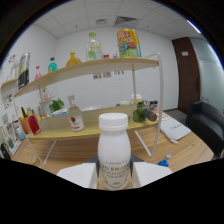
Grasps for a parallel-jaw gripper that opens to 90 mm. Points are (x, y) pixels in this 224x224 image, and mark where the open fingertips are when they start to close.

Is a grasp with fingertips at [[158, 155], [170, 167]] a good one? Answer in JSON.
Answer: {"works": false, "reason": "blocked"}

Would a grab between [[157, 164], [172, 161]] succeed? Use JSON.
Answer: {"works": true}

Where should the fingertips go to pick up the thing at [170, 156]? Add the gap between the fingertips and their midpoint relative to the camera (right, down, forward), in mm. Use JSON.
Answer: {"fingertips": [[159, 159], [170, 163]], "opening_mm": 41, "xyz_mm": [152, 141, 186]}

